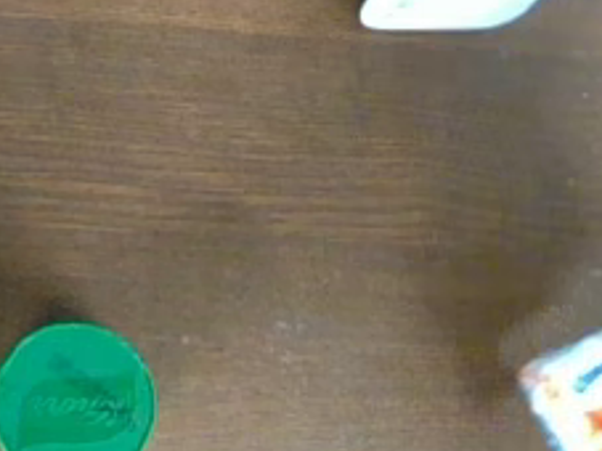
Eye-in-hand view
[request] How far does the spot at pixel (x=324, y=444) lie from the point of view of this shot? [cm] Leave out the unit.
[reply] 43.8
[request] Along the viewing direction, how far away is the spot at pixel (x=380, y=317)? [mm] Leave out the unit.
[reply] 457
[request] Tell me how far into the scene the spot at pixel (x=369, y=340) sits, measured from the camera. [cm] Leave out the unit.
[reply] 45.3
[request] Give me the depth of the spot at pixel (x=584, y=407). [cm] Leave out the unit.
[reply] 40.7
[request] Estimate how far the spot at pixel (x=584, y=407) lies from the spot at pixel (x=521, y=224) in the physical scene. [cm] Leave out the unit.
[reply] 11.7
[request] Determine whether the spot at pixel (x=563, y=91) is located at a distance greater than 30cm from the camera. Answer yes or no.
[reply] yes
